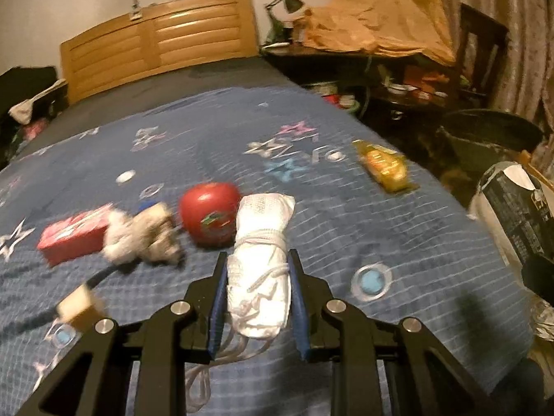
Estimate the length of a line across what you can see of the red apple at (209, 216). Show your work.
Real size ≈ 7.6 cm
Edges: (209, 182), (209, 247)
Size in pixels = 247 - 182 = 65 px
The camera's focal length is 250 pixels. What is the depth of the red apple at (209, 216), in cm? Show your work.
Depth = focal length · real size / size in pixels = 250 · 7.6 / 65 = 29.2 cm
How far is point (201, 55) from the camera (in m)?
1.56
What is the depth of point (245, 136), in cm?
52.3
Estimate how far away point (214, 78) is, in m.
1.17
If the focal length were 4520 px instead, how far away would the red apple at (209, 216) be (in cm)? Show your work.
Depth = focal length · real size / size in pixels = 4520 · 7.6 / 65 = 528.5 cm
